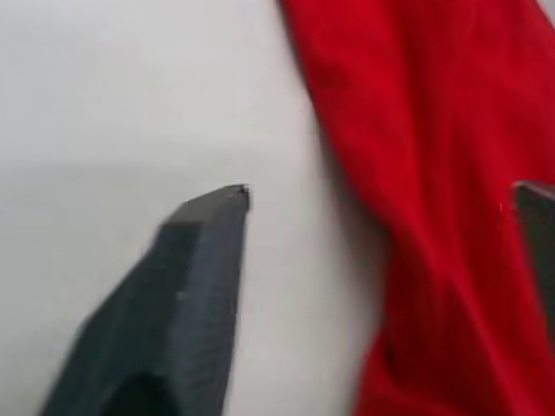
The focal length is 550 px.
Which one is farther, camera-wise: the point at (x=397, y=94) or the point at (x=230, y=238)? the point at (x=397, y=94)
For the point at (x=537, y=74) and the point at (x=436, y=116), how much farther from the camera is the first, in centimetres? 3.1 centimetres
Identify the one closer to the camera: the point at (x=331, y=81) or the point at (x=367, y=385). the point at (x=367, y=385)
Please tell me the depth of the point at (x=537, y=238) as seen from the camera. Report lengths in centimetres. 8.9 centimetres
What is the direct line distance between the point at (x=436, y=116) and the point at (x=230, y=238), in centimetres? 11.4 centimetres
